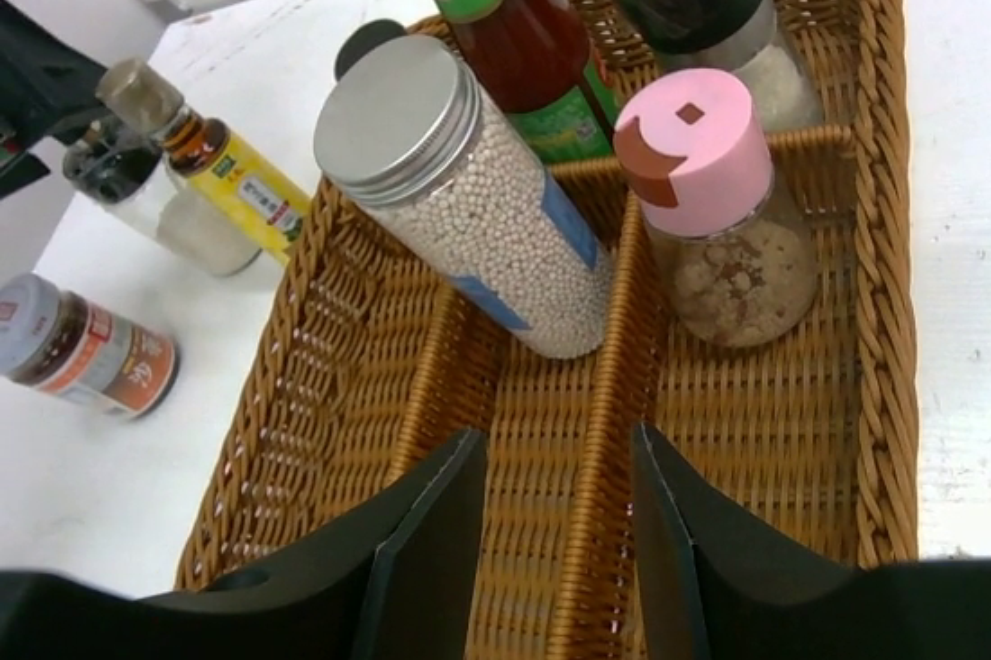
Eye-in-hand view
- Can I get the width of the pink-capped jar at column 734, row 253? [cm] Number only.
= 5.0
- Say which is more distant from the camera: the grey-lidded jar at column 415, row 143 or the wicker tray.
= wicker tray
